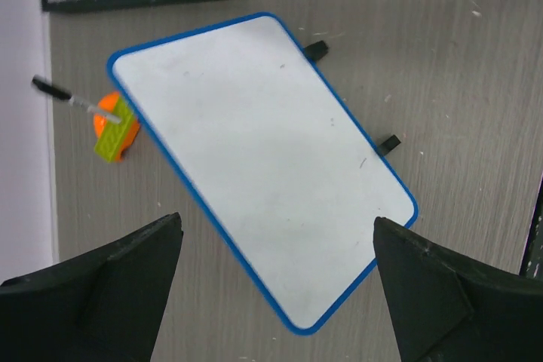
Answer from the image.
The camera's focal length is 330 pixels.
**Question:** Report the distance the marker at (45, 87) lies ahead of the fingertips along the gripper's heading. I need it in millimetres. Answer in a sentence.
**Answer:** The approach depth from the fingertips to the marker is about 213 millimetres.

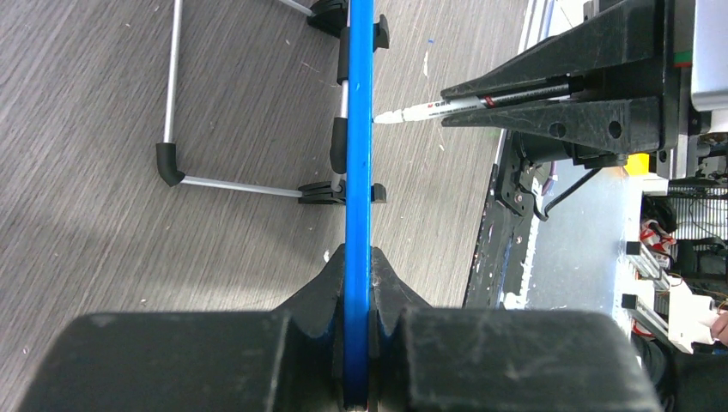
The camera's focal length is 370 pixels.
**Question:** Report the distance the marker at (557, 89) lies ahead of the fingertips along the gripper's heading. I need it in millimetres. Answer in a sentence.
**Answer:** The approach depth from the fingertips to the marker at (557, 89) is about 92 millimetres.

